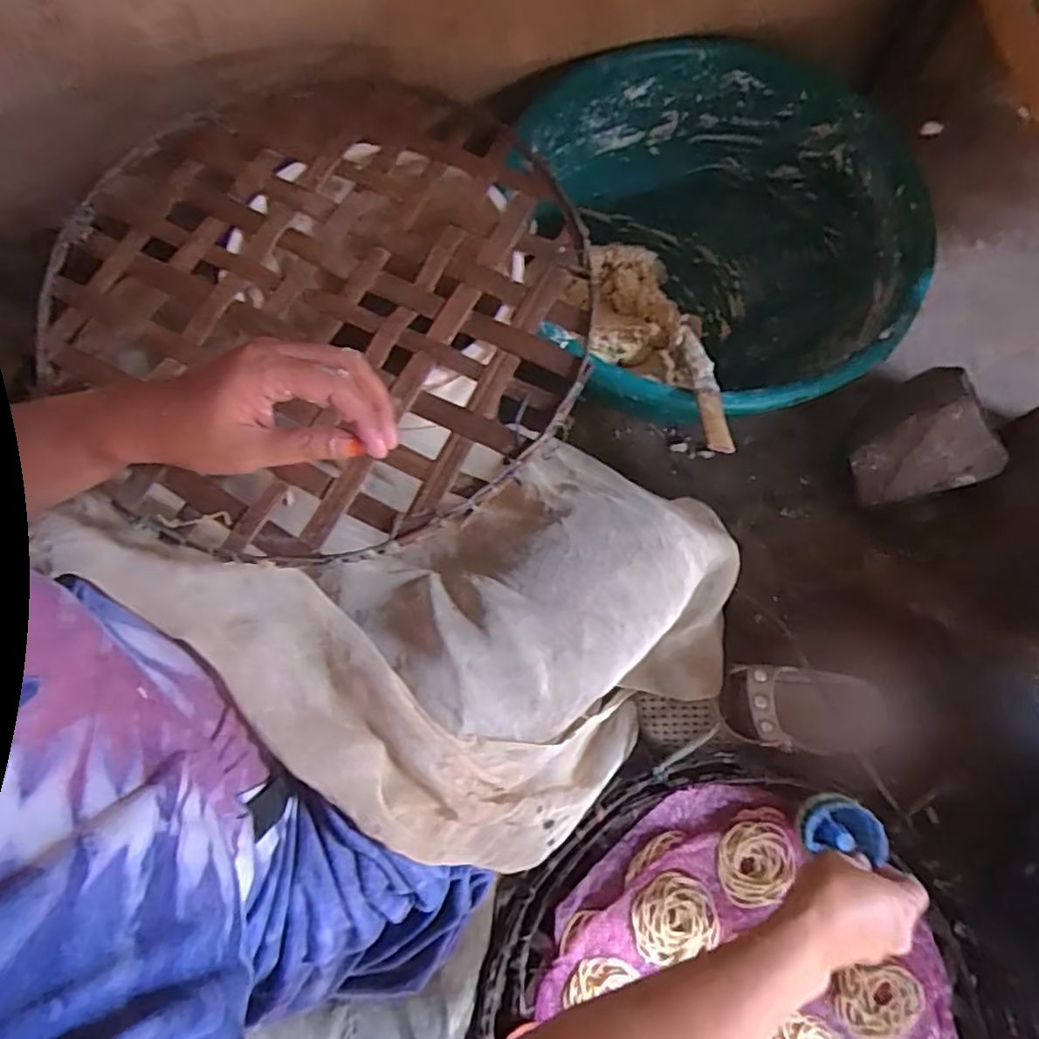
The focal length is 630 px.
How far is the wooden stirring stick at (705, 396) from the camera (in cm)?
56.3
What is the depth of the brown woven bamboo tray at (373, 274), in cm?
47.8
